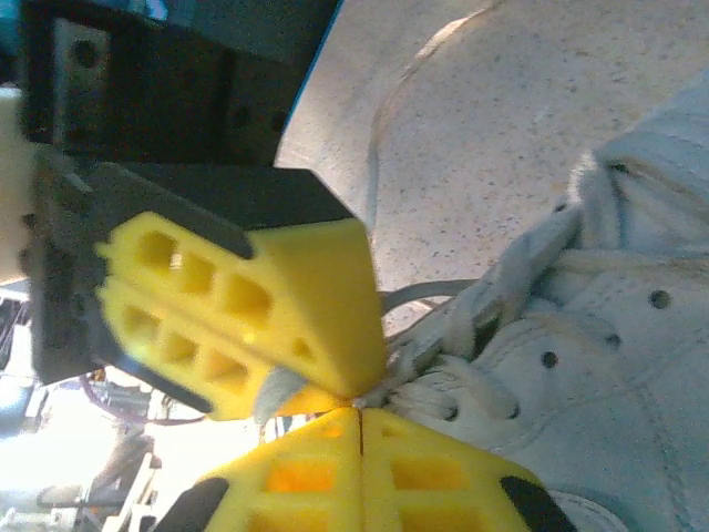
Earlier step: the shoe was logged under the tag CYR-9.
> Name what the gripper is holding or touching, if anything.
A shoelace
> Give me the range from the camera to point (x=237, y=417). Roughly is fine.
10 cm
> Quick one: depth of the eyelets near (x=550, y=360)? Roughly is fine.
10 cm
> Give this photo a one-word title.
Laces
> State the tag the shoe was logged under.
CYR-9
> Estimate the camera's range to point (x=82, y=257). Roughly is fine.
11 cm
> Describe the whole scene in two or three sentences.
Yellow gripper fingers with black parts are at the laces of a pale shoe, which fills the right side of the view. Behind them is a light, speckled surface, with a bright, cluttered area at the lower left.
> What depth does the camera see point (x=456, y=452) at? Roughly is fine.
7 cm
